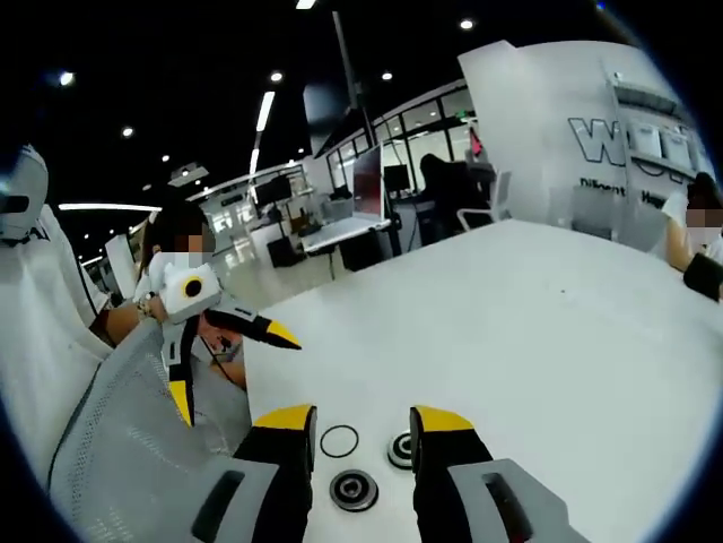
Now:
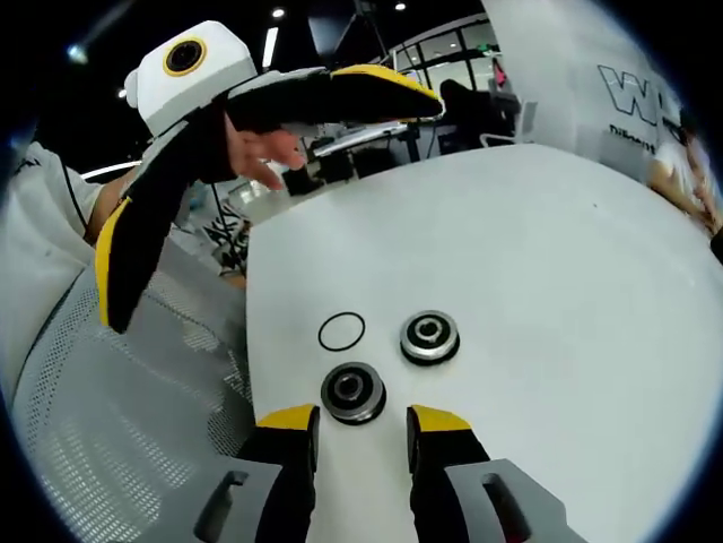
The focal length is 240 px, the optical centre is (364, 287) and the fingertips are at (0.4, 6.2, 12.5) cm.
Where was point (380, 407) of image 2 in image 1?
[375, 499]
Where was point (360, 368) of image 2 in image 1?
[358, 474]
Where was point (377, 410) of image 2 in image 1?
[373, 501]
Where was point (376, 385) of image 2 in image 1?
[371, 485]
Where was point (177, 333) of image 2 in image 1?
[188, 429]
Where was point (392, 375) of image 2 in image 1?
[383, 477]
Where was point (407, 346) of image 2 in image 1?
[393, 458]
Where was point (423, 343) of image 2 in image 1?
[406, 455]
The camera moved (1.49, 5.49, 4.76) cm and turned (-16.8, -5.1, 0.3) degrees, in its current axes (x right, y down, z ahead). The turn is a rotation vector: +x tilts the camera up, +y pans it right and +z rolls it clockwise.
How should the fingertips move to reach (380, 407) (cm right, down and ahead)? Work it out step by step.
In image 1: (375, 499)
Lens distortion: too large to triangulate
Depth by eye ≈ 14.0 cm
Right of the camera ≈ 1.0 cm
Down from the camera ≈ 7.6 cm
From the fingertips = (right, down, depth) − fingertips = (1.0, 7.6, 14.0) − (0.4, 6.2, 12.5) = (0.6, 1.4, 1.5) cm
Between the fingers? maybe
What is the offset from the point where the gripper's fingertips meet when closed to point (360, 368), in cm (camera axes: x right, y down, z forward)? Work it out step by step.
In image 1: (358, 474)
Lens distortion: too large to triangulate
Depth by eye ≈ 15.4 cm
Right of the camera ≈ -0.2 cm
Down from the camera ≈ 5.4 cm
From the fingertips = (right, down, depth) − fingertips = (-0.2, 5.4, 15.4) − (0.4, 6.2, 12.5) = (-0.6, -0.8, 2.9) cm
Between the fingers? no
